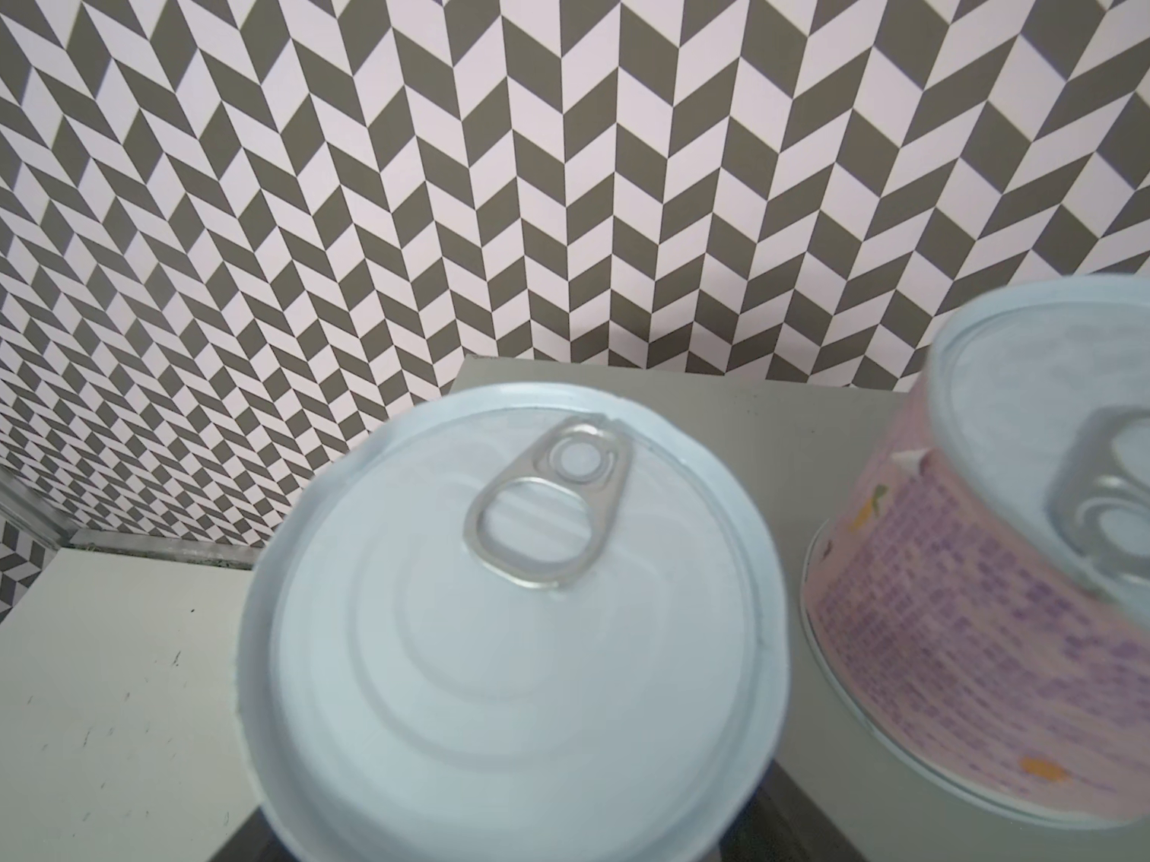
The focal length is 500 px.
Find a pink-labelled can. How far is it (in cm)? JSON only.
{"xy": [995, 591], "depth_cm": 7.3}
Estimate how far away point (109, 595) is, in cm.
58.6
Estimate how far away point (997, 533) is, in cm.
7.1
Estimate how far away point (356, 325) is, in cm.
35.5
